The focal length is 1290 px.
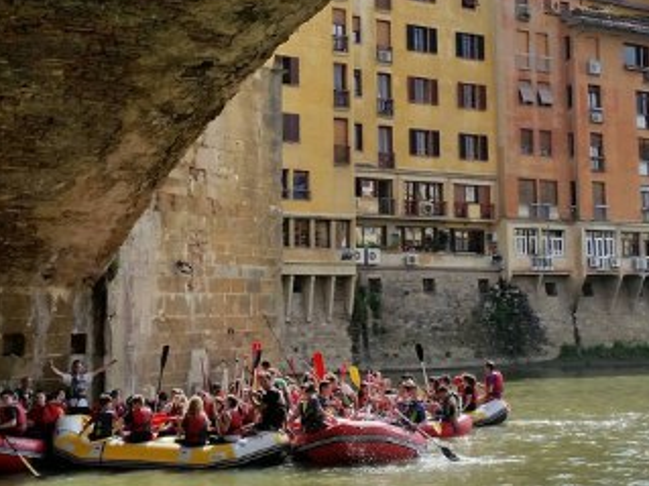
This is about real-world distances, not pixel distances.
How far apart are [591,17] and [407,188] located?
12.6m

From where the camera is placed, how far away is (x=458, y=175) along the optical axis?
166ft

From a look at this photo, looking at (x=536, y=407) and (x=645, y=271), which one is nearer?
(x=536, y=407)

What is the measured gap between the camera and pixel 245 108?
81.3ft

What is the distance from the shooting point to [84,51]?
13.1m

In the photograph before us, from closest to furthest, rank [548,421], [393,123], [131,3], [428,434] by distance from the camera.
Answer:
[131,3], [428,434], [548,421], [393,123]

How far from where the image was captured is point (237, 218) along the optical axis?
2436 cm

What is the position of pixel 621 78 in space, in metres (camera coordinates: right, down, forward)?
(12.96, -7.18, 55.46)

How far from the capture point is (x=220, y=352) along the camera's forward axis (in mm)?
24092

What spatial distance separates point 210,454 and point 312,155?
26.0m

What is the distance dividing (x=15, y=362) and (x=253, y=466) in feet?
13.9

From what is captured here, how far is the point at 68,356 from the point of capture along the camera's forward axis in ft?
69.9

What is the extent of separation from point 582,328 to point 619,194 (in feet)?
20.3

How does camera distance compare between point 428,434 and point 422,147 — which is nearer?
point 428,434

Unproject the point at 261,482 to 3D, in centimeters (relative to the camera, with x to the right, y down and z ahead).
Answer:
(-85, 328, 1795)

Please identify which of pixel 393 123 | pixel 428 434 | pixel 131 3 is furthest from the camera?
pixel 393 123

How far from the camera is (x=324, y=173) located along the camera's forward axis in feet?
148

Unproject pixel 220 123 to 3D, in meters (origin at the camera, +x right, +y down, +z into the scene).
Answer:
(-1.91, -2.22, 23.91)

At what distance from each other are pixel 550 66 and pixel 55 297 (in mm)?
36314

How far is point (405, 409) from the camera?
23617 mm

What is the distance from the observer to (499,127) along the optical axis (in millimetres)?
51821

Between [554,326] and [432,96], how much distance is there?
35.1ft
